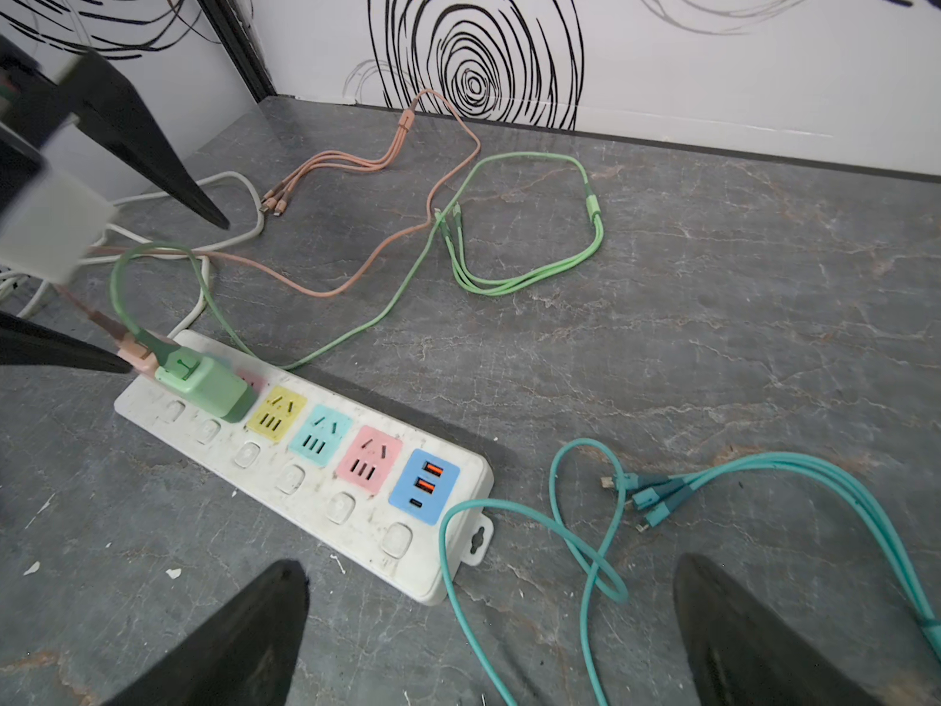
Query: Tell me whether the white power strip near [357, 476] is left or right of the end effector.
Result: Confirmed: left.
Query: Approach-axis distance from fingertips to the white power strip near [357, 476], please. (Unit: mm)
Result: Estimated 125 millimetres.
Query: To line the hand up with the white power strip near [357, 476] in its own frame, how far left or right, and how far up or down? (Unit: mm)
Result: You'd move 79 millimetres to the left and 88 millimetres down.
